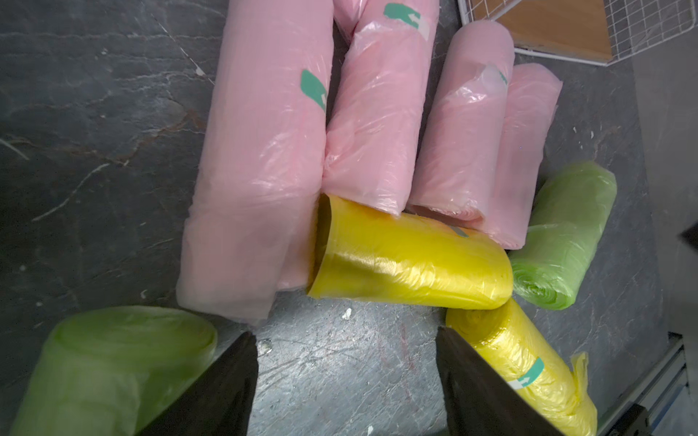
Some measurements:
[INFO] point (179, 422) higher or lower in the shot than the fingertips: lower
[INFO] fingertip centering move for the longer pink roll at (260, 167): 3.4 centimetres to the left and 5.9 centimetres up
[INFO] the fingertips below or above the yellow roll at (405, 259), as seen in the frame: below
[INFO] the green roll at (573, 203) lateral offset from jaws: 19.5 centimetres to the right
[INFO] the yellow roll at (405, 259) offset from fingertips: 2.7 centimetres to the right, 1.5 centimetres up and 3.1 centimetres forward
